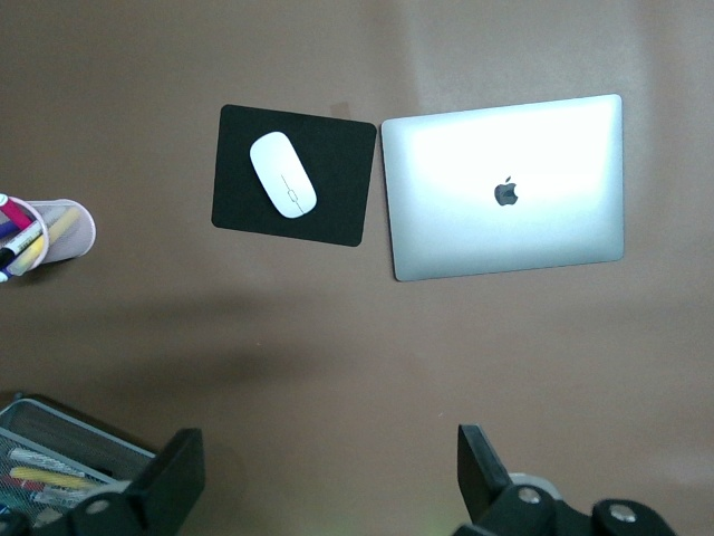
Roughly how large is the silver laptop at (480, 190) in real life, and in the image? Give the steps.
Actual size ≈ 30.1 cm
Edge pixels: (388, 200), (622, 176)
Apparent size = √((622 − 388)² + (200 − 176)²) = 235 px
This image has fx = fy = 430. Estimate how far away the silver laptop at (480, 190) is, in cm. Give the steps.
Depth = focal length × actual size ÷ apparent size = 430 × 30.1 ÷ 235 = 55.1 cm
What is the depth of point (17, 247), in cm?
49.1
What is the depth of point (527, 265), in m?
0.574
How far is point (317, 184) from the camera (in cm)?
57.3
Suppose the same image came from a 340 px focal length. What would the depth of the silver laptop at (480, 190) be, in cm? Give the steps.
Depth = focal length × actual size ÷ apparent size = 340 × 30.1 ÷ 235 = 43.5 cm
